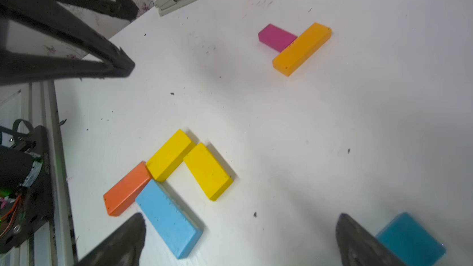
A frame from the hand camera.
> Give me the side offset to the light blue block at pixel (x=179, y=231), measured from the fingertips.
59 millimeters to the left
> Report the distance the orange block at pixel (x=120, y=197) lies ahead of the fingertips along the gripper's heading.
102 millimeters
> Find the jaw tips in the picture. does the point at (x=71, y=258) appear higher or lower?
lower
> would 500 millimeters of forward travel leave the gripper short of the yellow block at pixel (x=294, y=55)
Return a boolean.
false
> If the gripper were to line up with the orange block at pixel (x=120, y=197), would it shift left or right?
left
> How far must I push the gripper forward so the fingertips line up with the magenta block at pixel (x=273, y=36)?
258 millimeters
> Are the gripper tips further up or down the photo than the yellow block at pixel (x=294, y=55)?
down
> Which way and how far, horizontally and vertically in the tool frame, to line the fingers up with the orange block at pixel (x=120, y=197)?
142 millimeters to the left, then 99 millimeters down
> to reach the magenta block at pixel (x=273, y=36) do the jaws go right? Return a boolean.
true
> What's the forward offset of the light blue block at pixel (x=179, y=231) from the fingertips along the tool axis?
61 millimeters
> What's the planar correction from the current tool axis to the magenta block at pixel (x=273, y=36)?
56 millimeters to the right, then 57 millimeters up
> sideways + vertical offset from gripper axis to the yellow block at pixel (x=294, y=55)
80 millimeters to the right, then 38 millimeters up
